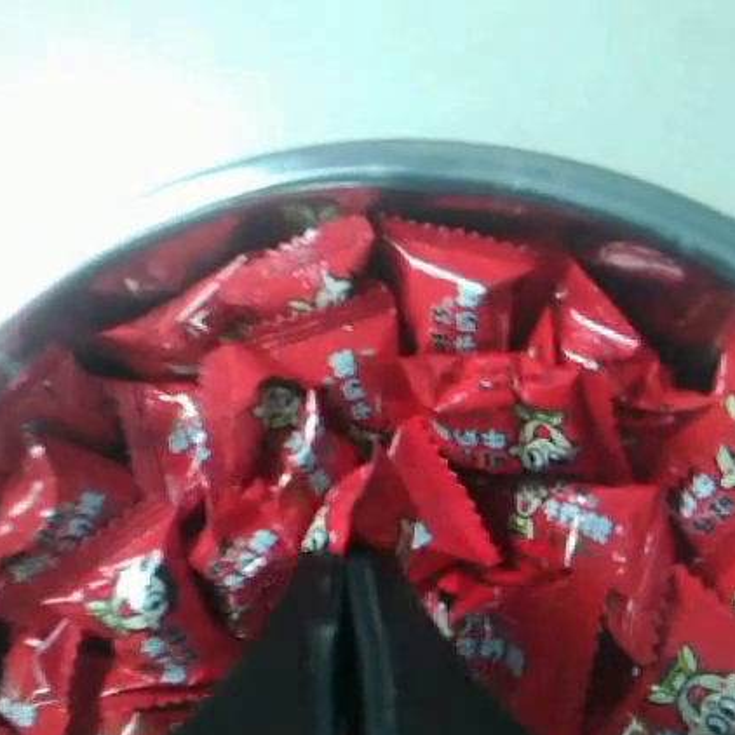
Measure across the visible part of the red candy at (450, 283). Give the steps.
Actual size ≈ 2.2 cm
Edges: (438, 351), (461, 230)
Size in the image = √((461 − 438)² + (351 − 230)²) = 123 px
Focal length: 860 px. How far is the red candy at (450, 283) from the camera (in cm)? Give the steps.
Depth = focal length × actual size ÷ size in the image = 860 × 2.2 ÷ 123 = 15.4 cm
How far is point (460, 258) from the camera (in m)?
0.15
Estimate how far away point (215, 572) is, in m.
0.16
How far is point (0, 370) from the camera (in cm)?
17.3
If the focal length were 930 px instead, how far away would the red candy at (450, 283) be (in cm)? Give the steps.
Depth = focal length × actual size ÷ size in the image = 930 × 2.2 ÷ 123 = 16.6 cm
